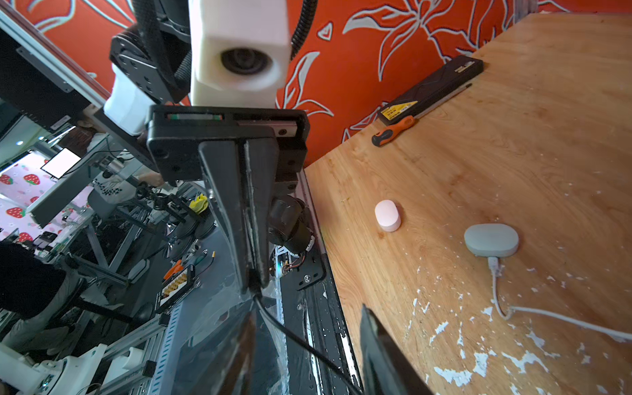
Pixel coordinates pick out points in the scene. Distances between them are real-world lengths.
the spot at pixel (308,188) to the spot at pixel (436,9) dist ... 0.557 m
camera-to-spot at pixel (165,128) distance ... 0.129 m
the spot at pixel (427,382) depth from viewpoint ... 0.289 m
line length the spot at pixel (165,128) to the spot at pixel (483,54) ... 0.786 m
the spot at pixel (483,54)-the spot at pixel (130,78) closer to camera ... the spot at pixel (130,78)
measured depth of the spot at pixel (436,9) ... 0.601 m
the spot at pixel (544,313) z distance from camera ... 0.274 m
